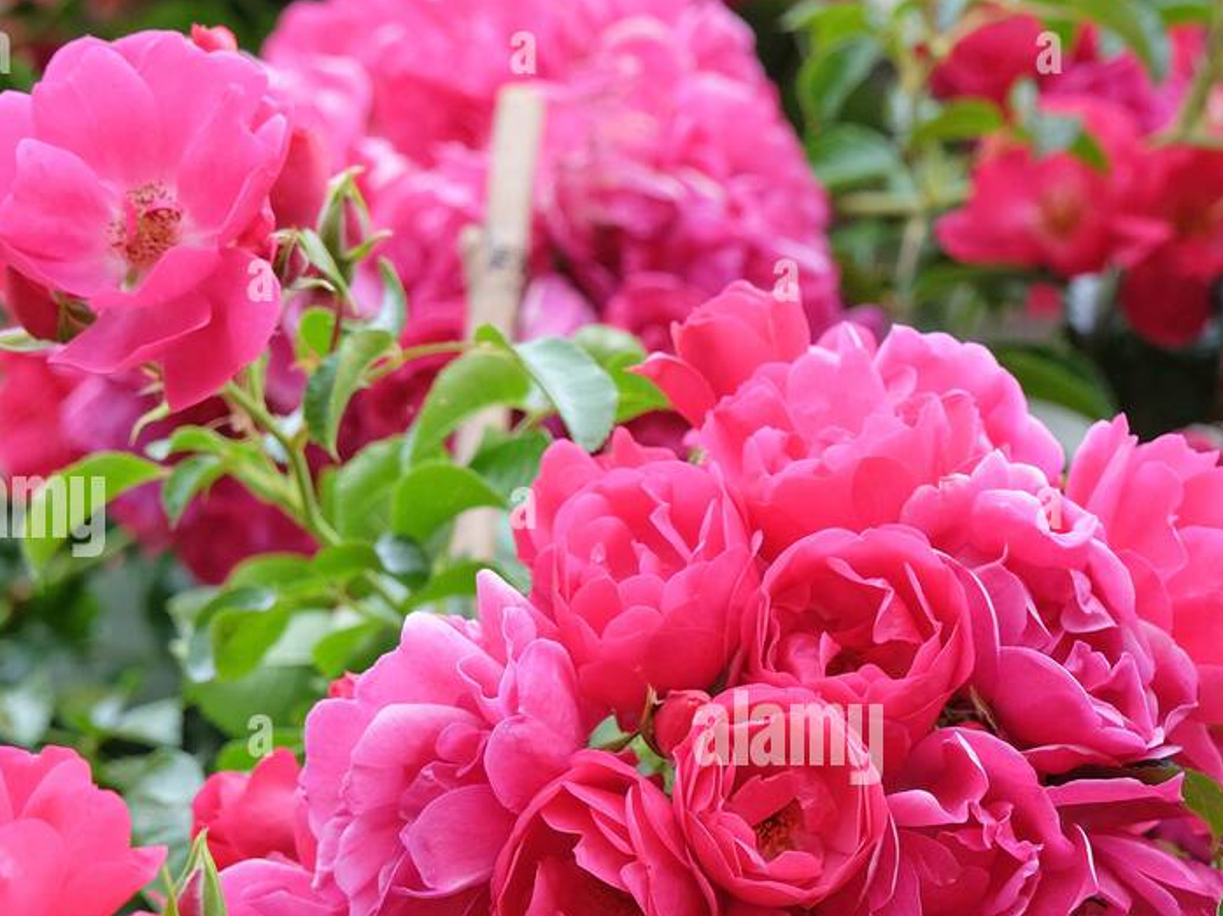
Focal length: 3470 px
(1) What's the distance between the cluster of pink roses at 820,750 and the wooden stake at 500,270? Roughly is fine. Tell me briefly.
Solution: Best guess: 316 millimetres.
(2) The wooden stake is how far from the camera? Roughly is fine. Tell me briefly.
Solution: Somewhere near 824 millimetres.
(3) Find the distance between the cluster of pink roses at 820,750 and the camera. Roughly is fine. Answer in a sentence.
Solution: I'd say 541 millimetres.
